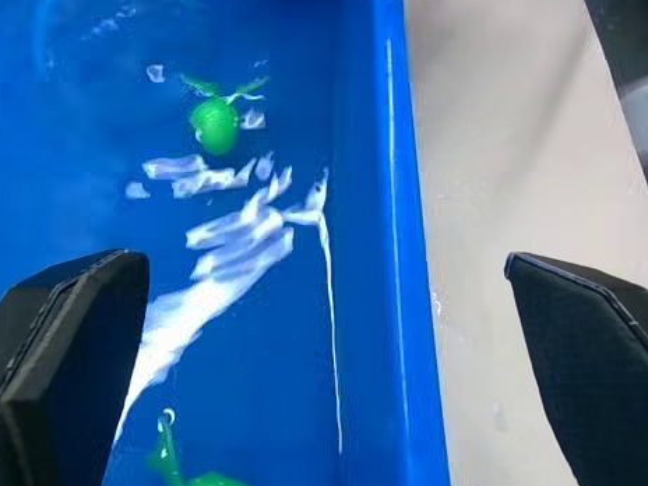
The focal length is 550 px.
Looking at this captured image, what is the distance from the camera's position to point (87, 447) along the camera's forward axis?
0.07 m

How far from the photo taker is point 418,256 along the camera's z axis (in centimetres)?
12.9

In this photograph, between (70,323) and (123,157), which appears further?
(123,157)

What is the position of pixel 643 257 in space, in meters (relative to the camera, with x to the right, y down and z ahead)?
(0.135, 0.006, 0.234)

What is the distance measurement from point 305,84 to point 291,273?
3.22 inches

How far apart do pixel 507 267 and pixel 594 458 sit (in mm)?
36

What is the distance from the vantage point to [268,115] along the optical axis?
0.22 meters

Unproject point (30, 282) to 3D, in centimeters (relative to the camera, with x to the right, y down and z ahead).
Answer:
(-3.9, 0.5, 7.2)

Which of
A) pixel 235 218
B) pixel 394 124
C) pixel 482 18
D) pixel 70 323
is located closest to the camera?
pixel 70 323

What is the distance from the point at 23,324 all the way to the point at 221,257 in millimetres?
129

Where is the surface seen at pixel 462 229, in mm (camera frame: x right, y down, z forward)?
(57, -5, 226)

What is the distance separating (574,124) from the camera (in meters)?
0.26

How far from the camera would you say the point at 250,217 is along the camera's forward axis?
200 mm

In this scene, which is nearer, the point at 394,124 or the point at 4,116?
the point at 394,124

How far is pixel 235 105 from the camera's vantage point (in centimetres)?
21.6

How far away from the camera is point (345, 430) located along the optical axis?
16.6 centimetres

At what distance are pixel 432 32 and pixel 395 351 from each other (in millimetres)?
210

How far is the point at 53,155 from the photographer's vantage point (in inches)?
7.91

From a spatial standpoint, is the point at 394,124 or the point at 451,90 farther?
the point at 451,90

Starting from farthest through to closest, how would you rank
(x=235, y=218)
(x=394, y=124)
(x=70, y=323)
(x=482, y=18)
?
(x=482, y=18), (x=235, y=218), (x=394, y=124), (x=70, y=323)

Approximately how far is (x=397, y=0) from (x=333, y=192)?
0.233ft

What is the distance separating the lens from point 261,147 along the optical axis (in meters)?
0.21
